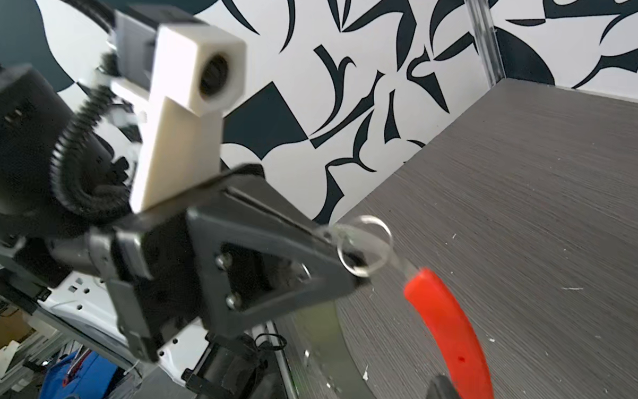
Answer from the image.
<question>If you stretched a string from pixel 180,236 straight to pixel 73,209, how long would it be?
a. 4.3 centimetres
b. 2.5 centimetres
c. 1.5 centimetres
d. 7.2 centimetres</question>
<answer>d</answer>
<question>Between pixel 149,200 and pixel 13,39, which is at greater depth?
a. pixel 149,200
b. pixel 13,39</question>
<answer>b</answer>
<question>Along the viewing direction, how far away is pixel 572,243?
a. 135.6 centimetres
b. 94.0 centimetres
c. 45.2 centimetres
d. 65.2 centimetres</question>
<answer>c</answer>
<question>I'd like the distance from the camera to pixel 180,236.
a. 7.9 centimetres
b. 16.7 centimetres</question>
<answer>b</answer>
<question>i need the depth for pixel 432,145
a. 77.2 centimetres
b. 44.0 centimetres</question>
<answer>a</answer>
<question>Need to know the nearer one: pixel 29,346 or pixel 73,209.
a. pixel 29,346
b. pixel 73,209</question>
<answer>b</answer>
